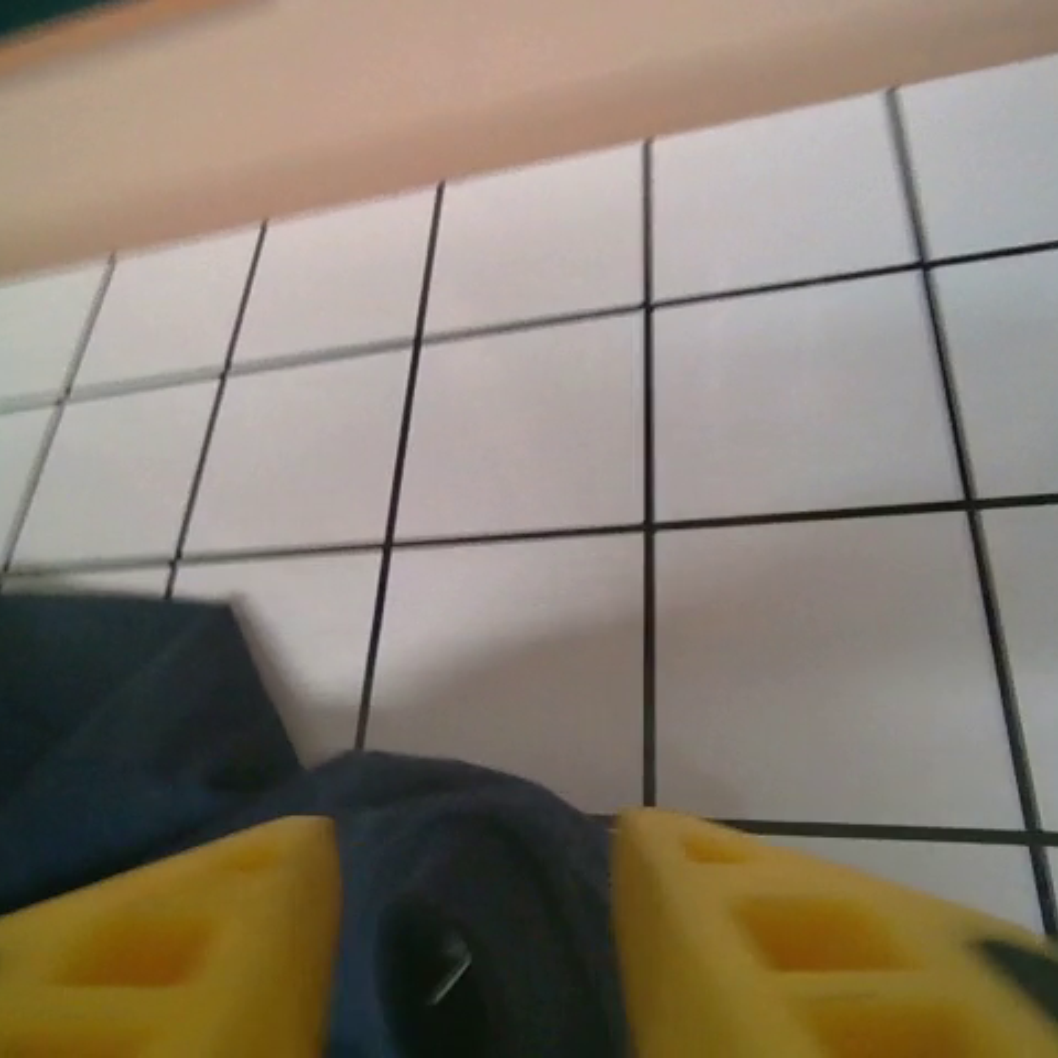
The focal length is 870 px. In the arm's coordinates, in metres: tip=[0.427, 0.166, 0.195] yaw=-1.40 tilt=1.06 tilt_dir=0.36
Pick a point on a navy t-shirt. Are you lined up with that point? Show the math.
Navy t-shirt: at (36, 750)
Where the gripper would land if lowered straight down: (687, 994)
Error right in the picture ≈ -0.235 m
Error up in the picture ≈ 0.091 m
Picture right, in the arm's axes = (cos(yaw), sin(yaw)) = (cos(-1.40), sin(-1.40)) = (0.170, -0.985)
Picture up, in the arm's axes = (-sin(yaw), cos(yaw)) = (0.985, 0.170)
Move = error right * picture right + error up * picture up = -0.235 * (0.170, -0.985) + 0.091 * (0.985, 0.170) = (0.050, 0.247) m
Target = tip + move = (0.427, 0.166) + (0.050, 0.247) = (0.477, 0.413) m
Length of the move = sqrt(0.050^2 + 0.247^2) = 0.252 m
Lined up (within 0.02 m)? 0.252 >= 0.02, so no
